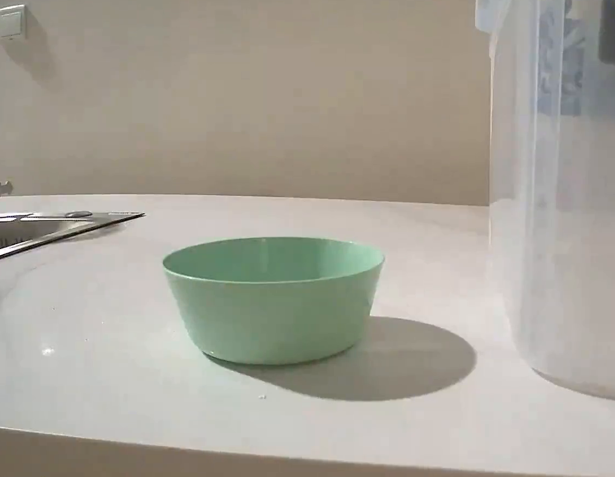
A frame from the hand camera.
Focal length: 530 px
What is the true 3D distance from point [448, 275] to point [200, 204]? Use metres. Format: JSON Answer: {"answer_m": 0.603}
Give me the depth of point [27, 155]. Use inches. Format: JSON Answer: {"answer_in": 55.0}
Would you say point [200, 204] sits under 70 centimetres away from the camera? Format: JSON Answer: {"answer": false}
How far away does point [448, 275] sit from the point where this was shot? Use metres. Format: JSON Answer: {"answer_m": 0.453}
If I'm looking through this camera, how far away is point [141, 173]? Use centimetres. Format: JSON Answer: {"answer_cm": 132.7}
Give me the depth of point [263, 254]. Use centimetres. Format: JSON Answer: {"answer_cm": 35.6}
